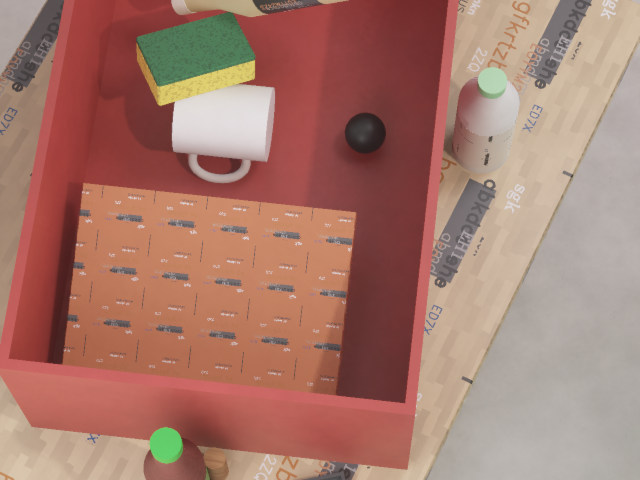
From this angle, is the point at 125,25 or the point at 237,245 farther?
the point at 125,25

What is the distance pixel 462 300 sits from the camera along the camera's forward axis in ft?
6.673

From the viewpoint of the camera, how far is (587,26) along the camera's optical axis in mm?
2147

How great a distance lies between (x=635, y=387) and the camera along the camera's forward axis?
2.798 m

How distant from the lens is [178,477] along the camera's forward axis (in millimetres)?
1798

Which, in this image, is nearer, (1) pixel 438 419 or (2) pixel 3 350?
(2) pixel 3 350

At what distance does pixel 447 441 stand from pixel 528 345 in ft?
0.635

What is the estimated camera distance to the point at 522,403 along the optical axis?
109.90 inches

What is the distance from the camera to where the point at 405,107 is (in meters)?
2.111

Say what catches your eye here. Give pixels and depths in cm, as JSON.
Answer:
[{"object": "sponge", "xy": [195, 58], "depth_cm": 199.2}, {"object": "cylinder", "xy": [216, 464], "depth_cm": 191.4}]

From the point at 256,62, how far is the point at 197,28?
13.2 cm

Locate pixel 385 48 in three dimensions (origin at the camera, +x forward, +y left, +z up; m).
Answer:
(2.137, -0.074, 0.218)

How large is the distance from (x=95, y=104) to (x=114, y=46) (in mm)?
81

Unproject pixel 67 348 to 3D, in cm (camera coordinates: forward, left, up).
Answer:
(195.2, 26.2, -11.3)

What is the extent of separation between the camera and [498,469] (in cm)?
275.7

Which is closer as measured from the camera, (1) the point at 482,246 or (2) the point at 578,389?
(1) the point at 482,246

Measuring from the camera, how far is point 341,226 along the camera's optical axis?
6.381 feet

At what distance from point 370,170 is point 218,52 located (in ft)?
0.728
